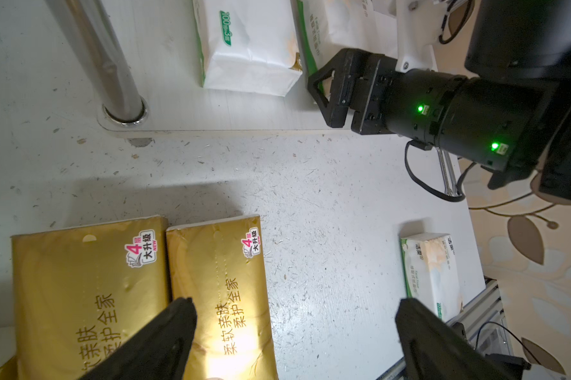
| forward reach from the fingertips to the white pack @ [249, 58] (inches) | 5.8 |
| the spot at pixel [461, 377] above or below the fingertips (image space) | below |
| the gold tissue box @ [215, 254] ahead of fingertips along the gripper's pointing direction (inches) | 3.2 |
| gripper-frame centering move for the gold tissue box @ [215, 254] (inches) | 2.8 left, then 1.8 down |
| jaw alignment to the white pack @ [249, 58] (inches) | 1.6 left, then 3.9 up |
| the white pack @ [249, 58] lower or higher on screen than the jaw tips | higher |
